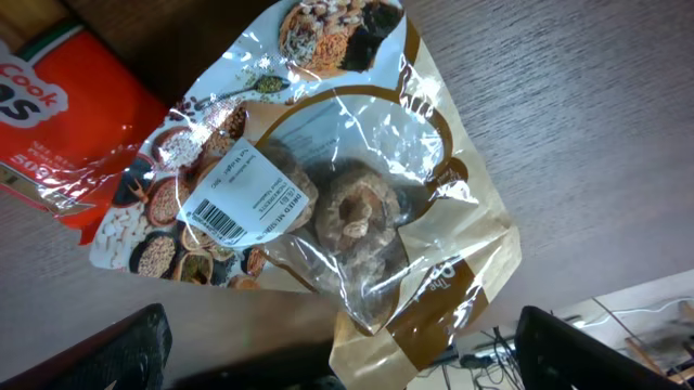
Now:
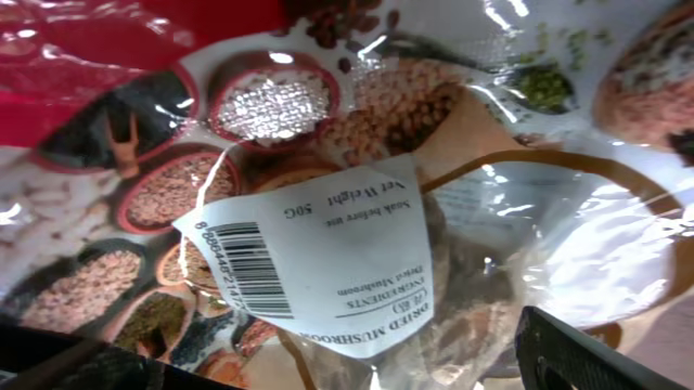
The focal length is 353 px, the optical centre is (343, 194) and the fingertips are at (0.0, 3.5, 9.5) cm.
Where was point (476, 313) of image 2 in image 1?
[351, 192]
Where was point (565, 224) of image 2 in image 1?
[349, 124]
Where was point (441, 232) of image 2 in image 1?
[287, 160]
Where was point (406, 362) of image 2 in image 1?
[324, 233]
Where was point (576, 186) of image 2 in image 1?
[336, 106]
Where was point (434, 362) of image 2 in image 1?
[340, 226]
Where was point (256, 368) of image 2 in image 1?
[263, 279]
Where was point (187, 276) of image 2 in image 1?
[199, 243]
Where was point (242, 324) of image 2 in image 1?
[243, 259]
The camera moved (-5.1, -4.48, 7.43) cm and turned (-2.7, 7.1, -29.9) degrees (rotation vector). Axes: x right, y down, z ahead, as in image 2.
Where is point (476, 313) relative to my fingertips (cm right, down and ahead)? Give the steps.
Match in image 1: (351, 192)
Lens distortion: small
Corrected for the turn = (351, 192) rotated by (2.7, -7.1, 29.9) degrees = (313, 169)
Parallax in x = 313 − 476 = -163 px
Pixels from centre = 313 − 343 = -30 px
Depth = (focal length × move right − pixels from centre × move ahead) ÷ parallax = (353 × (-5.1) − (-30) × 7.43) ÷ (-163) = (-1800.3 − (-222.9)) ÷ (-163) = -1577.4 ÷ (-163) = 9.7 cm
Right of the camera = (x − centre x) × depth ÷ focal length = (476 − 343) × 9.7 ÷ 353 = 3.7 cm
Down from the camera = (y − centre y) × depth ÷ focal length = (313 − 194) × 9.7 ÷ 353 = 3.3 cm
From the fingertips = (right, down, depth) − fingertips = (3.7, 3.3, 9.7) − (0.0, 3.5, 9.5) = (3.7, -0.2, 0.2) cm
Is that point where the fingertips would close? maybe
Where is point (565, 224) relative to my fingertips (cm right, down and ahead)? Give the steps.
Match in image 1: (349, 124)
Lens distortion: small
Corrected for the turn = (349, 124) rotated by (2.7, -7.1, 29.9) degrees = (346, 109)
Parallax in x = 346 − 565 = -219 px
Pixels from centre = 346 − 343 = 3 px
Depth = (focal length × move right − pixels from centre × move ahead) ÷ parallax = (353 × (-5.1) − 3 × 7.43) ÷ (-219) = (-1800.3 − 22.29) ÷ (-219) = -1822.59 ÷ (-219) = 8.3 cm
Right of the camera = (x − centre x) × depth ÷ focal length = (565 − 343) × 8.3 ÷ 353 = 5.2 cm
Down from the camera = (y − centre y) × depth ÷ focal length = (224 − 194) × 8.3 ÷ 353 = 0.7 cm
From the fingertips = (right, down, depth) − fingertips = (5.2, 0.7, 8.3) − (0.0, 3.5, 9.5) = (5.2, -2.8, -1.2) cm
Is that point where the fingertips would close? no
